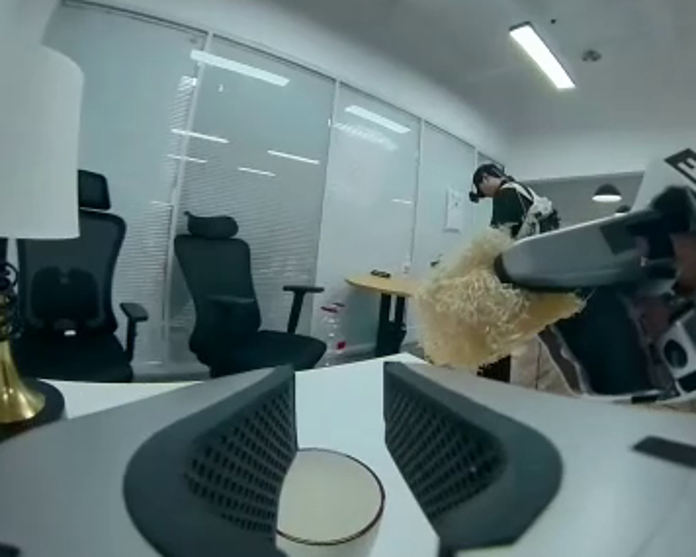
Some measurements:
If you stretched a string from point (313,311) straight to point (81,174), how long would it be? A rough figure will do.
Point (313,311) and point (81,174) are 1.8 m apart.

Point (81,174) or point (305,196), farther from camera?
In this photo, of point (81,174) and point (305,196), the more distant one is point (305,196).

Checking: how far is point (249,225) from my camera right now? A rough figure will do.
Point (249,225) lies at roughly 2.0 m from the camera.

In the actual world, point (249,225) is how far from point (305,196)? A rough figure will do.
In the real scene, point (249,225) and point (305,196) are separated by 0.5 m, point to point.

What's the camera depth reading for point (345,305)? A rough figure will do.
The range from the camera to point (345,305) is 2.5 m.

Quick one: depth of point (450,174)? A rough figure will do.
From the viewpoint of this photo, point (450,174) is 3.2 m away.

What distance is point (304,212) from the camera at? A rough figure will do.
In this image, the depth of point (304,212) is roughly 2.2 m.

